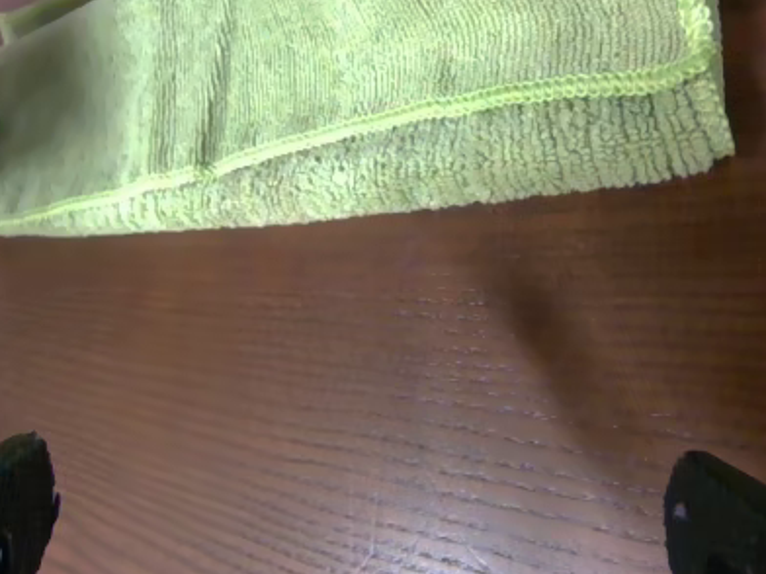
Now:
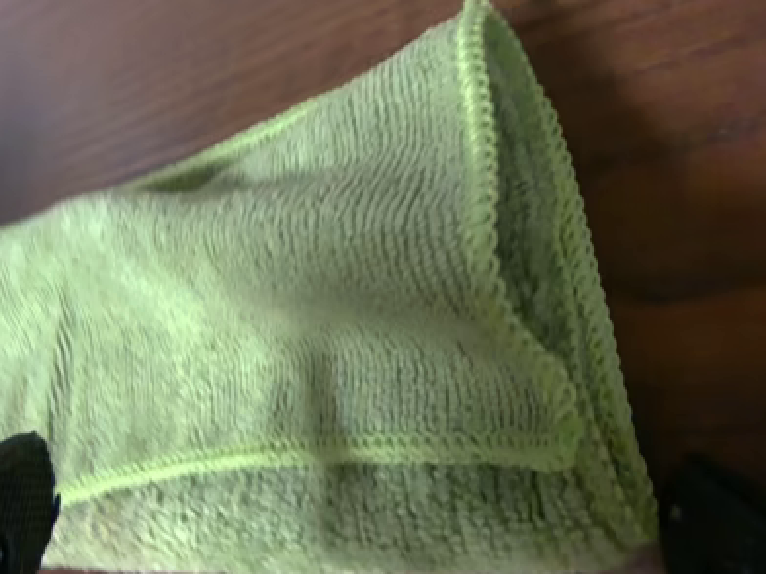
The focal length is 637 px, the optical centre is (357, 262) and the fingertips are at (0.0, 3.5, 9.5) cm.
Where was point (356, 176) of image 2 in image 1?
out of view
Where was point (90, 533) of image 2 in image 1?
[250, 190]
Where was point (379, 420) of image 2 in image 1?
[538, 70]
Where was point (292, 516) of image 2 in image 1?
[445, 152]
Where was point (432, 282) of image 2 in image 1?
out of view
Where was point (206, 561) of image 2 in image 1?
[359, 197]
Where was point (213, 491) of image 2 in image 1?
[369, 149]
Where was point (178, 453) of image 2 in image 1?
[343, 121]
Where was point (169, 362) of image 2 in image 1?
[332, 55]
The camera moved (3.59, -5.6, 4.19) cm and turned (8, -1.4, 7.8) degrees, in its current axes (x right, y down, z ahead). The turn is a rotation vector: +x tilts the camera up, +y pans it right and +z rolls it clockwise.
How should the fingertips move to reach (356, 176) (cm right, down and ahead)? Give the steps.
Match in image 1: out of view, so can't triangulate
Depth ≈ 11.0 cm
Right of the camera = (x - centre x) · depth / focal length = (356 - 357) · 11.0 / 637 = 0.0 cm
Down from the camera = (y - centre y) · depth / focal length = (176 - 262) · 11.0 / 637 = -1.5 cm
Offset = (right, down, depth) - fingertips = (0.0, -1.5, 11.0) - (0.0, 3.5, 9.5) = (0.0, -5.0, 1.5) cm
Between the fingers? no
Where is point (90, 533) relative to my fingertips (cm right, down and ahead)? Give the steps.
Match in image 1: (250, 190)
Lens distortion: small
Without the rotation = (250, 190) rotated by (-8, 1.4, -7.8) degrees = (264, 293)
Shift in y = 293 - 533 = -240 px
Pixels from centre = 293 - 262 = 31 px
Depth = (focal length · move down - pixels from centre · move ahead) / shift = (637 · (-5.6) - 31 · 4.19) / (-240) = (-3567.2 - 129.89) / (-240) = -3697.09 / (-240) = 15.4 cm
Right of the camera = (x - centre x) · depth / focal length = (90 - 357) · 15.4 / 637 = -6.5 cm
Down from the camera = (y - centre y) · depth / focal length = (533 - 262) · 15.4 / 637 = 6.6 cm
Offset = (right, down, depth) - fingertips = (-6.5, 6.6, 15.4) - (0.0, 3.5, 9.5) = (-6.5, 3.1, 5.9) cm
Between the fingers? no
